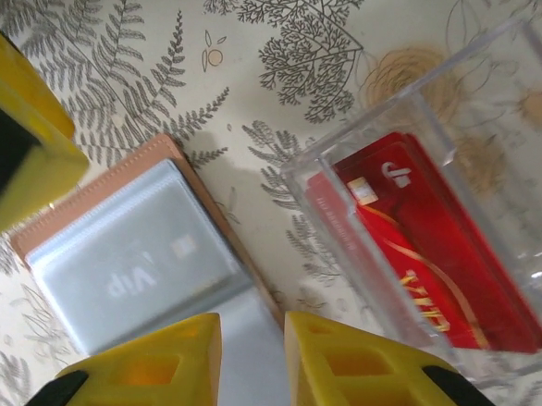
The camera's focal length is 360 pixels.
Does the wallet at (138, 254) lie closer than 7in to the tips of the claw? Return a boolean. true
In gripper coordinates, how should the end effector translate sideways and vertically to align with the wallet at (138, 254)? 2.1in left, 1.2in down
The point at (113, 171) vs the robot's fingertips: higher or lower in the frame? higher
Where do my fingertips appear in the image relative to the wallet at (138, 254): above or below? below
